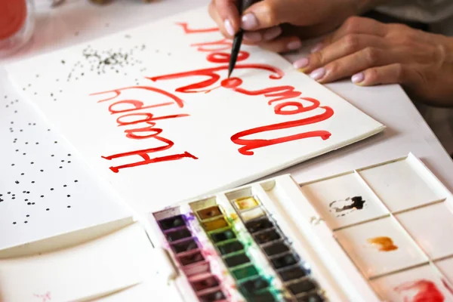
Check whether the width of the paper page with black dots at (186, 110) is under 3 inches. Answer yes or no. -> No.
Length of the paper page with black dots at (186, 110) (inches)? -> Somewhere around 12.8 inches.
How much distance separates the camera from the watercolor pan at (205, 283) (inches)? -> It's about 20.4 inches away.
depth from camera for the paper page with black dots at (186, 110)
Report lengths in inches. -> That's 27.3 inches.
